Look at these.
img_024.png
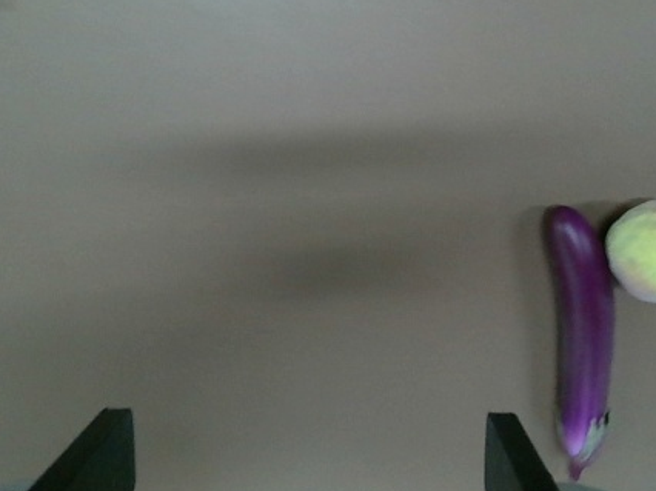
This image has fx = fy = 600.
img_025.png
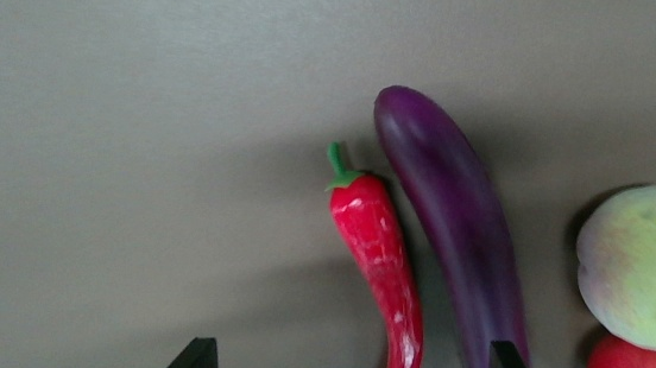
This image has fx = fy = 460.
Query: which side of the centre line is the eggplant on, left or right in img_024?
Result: right
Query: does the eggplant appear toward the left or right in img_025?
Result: right
